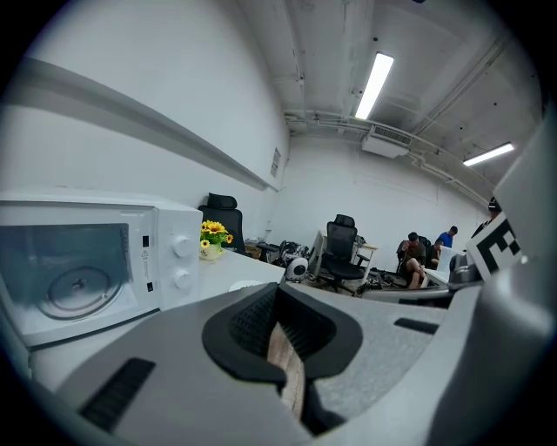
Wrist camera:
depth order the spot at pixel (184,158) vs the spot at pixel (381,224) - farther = spot at pixel (381,224)
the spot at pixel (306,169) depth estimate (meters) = 3.08
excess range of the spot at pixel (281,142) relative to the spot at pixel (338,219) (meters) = 0.67
